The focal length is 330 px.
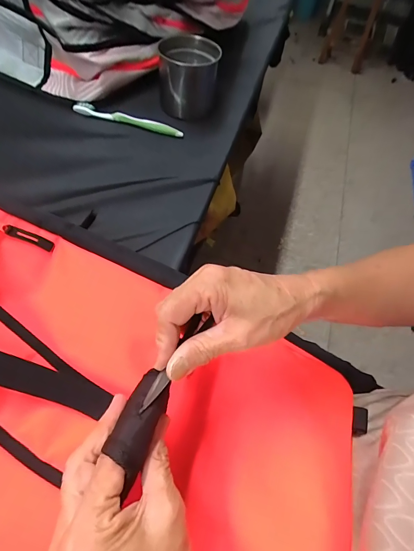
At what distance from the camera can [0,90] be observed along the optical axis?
1.910 feet

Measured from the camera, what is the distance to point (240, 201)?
4.626 ft

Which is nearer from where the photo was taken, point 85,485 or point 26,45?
point 85,485

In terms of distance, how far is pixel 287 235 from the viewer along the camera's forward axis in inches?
56.34

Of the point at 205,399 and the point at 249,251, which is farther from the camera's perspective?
the point at 249,251

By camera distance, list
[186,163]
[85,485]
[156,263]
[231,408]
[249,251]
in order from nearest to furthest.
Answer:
[85,485]
[231,408]
[156,263]
[186,163]
[249,251]

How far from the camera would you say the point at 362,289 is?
28.1cm

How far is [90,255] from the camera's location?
35.8 cm

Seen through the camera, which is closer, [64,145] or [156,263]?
[156,263]

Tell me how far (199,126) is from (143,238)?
0.25 metres

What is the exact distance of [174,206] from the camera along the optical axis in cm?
48.8

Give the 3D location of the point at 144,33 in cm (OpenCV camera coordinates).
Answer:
(-11.5, -44.3, 59.6)

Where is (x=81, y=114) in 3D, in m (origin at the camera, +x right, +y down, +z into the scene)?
(-0.208, -0.267, 0.543)

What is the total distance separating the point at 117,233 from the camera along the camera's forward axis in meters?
0.45

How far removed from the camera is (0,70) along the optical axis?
1.925 ft

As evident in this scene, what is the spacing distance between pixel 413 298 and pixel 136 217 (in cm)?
34.7

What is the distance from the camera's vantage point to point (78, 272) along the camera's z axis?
347mm

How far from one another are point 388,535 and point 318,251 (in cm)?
137.9

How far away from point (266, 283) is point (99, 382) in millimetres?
185

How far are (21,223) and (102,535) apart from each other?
0.30 m

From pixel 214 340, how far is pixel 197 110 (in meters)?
0.45

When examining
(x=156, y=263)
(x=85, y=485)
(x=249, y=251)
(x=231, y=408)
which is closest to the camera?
(x=85, y=485)

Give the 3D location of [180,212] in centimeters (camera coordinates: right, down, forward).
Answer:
(-4.0, -9.5, 49.2)
